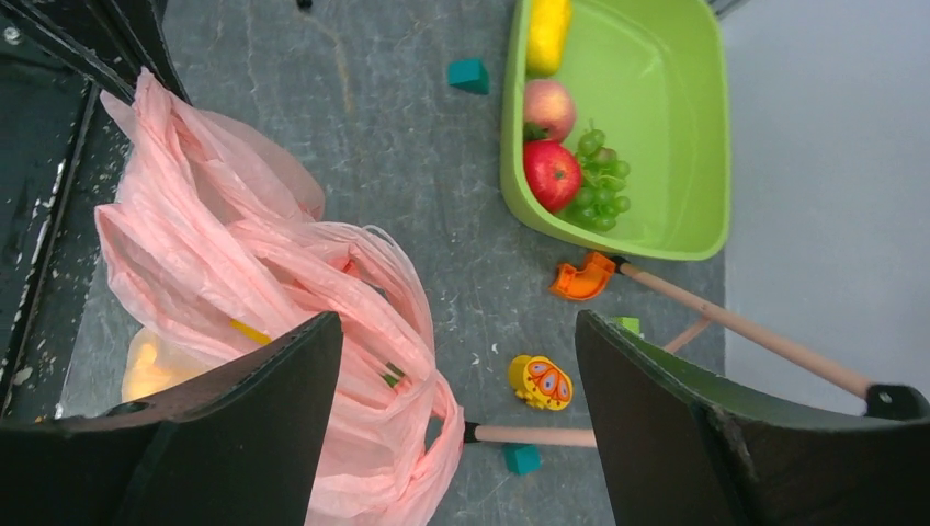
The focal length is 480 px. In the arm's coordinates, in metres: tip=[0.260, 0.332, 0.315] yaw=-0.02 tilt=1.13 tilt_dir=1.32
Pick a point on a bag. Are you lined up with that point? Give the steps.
Bag: at (274, 274)
Going straight down, the gripper lands at: (397, 328)
Gap right in the picture ~ -0.050 m
Gap up in the picture ~ 0.020 m
Picture right, in the arm's axes = (cos(yaw), sin(yaw)) = (cos(-0.02), sin(-0.02)) = (1.000, -0.020)
Picture up, in the arm's axes = (-sin(yaw), cos(yaw)) = (0.020, 1.000)
Move = gap right * picture right + gap up * picture up = -0.050 * (1.000, -0.020) + 0.020 * (0.020, 1.000) = (-0.050, 0.021) m
Target = tip + move = (0.260, 0.332) + (-0.050, 0.021) = (0.210, 0.353) m
Length of the move = sqrt((-0.050)**2 + 0.021**2) = 0.054 m
Lined up (within 0.02 m)? 0.054 >= 0.02, so no
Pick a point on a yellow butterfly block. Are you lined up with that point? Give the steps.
Yellow butterfly block: at (540, 381)
Going straight down, the gripper lands at: (397, 328)
Gap right in the picture ~ 0.217 m
Gap up in the picture ~ -0.037 m
Picture right, in the arm's axes = (cos(yaw), sin(yaw)) = (cos(-0.02), sin(-0.02)) = (1.000, -0.020)
Picture up, in the arm's axes = (-sin(yaw), cos(yaw)) = (0.020, 1.000)
Move = gap right * picture right + gap up * picture up = 0.217 * (1.000, -0.020) + (-0.037) * (0.020, 1.000) = (0.216, -0.041) m
Target = tip + move = (0.260, 0.332) + (0.216, -0.041) = (0.476, 0.291) m
Length of the move = sqrt(0.216**2 + (-0.041)**2) = 0.220 m
Lined up (within 0.02 m)? 0.220 >= 0.02, so no
